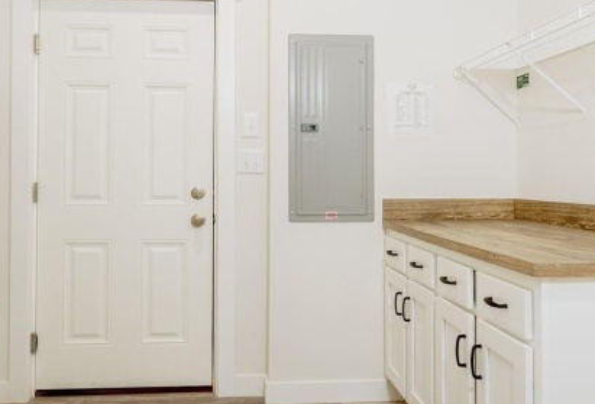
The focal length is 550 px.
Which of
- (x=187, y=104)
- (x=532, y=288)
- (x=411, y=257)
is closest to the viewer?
(x=532, y=288)

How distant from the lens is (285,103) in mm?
2732

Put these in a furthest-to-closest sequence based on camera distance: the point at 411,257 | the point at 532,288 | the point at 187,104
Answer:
the point at 187,104 → the point at 411,257 → the point at 532,288

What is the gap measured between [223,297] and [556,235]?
1.58m

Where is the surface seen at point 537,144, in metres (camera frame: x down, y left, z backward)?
(-0.29, -1.16, -2.69)

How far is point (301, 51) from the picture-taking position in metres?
2.71

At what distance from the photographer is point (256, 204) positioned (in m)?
2.85

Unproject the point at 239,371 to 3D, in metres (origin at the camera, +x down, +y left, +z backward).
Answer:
(0.86, 0.30, -2.88)

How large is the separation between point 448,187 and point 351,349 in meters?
0.95

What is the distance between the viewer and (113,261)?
2.83 metres

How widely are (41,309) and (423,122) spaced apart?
7.07 ft

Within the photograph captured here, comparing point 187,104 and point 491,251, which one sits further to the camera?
point 187,104

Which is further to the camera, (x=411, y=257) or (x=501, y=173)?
(x=501, y=173)

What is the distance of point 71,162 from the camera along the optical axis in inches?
110

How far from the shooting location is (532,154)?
274 centimetres

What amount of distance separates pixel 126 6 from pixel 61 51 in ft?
1.32

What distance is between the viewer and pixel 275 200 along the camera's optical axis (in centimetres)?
274

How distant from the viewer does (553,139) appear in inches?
101

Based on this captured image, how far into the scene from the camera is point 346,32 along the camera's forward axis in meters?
2.75

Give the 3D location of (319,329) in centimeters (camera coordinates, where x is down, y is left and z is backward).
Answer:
(62, -10, -279)

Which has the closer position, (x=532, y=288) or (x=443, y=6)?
(x=532, y=288)

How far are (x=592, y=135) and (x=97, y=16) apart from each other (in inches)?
94.1

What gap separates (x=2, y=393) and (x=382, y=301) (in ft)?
6.33
